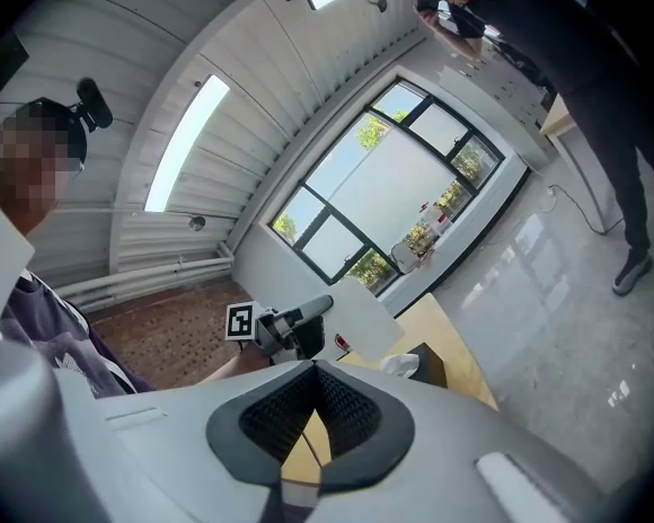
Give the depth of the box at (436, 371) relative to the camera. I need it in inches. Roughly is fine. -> 10 in.
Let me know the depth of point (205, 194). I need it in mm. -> 1727 mm.
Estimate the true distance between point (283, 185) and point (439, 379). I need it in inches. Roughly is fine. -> 106 in.
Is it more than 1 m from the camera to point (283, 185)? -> Yes.
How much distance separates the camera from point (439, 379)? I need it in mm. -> 243 mm.
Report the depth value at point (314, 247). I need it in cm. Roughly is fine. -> 272 cm.
